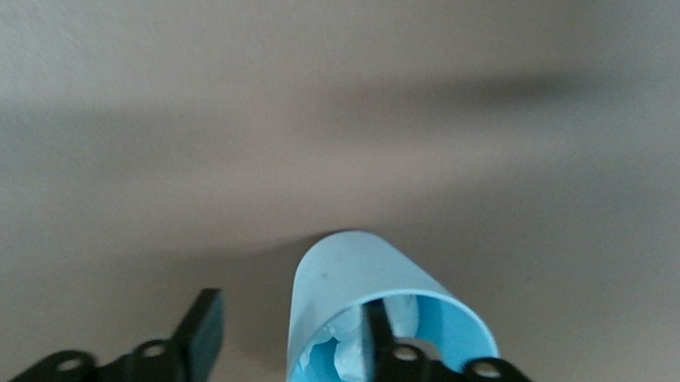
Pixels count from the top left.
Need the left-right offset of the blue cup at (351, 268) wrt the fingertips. 23 millimeters to the right
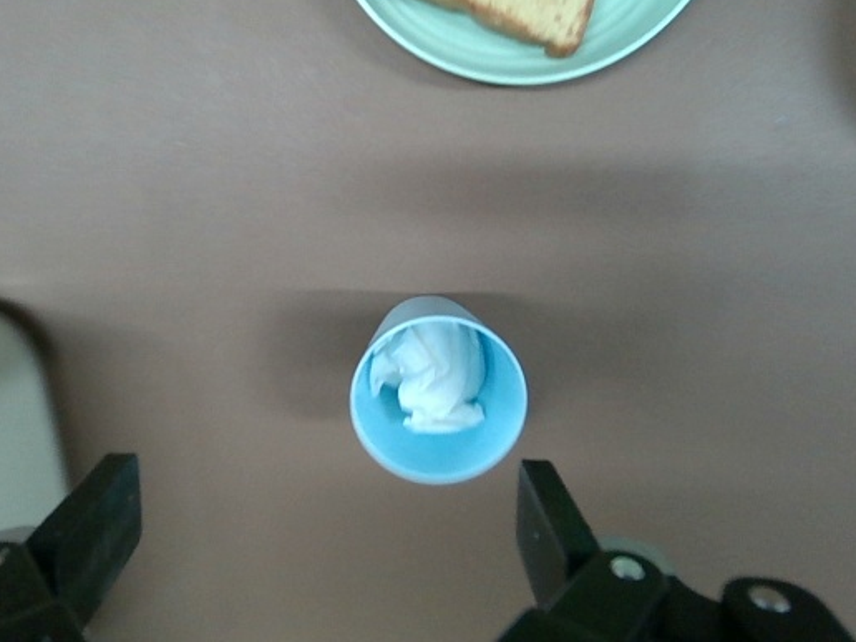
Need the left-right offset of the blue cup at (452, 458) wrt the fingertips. 49 millimeters to the right
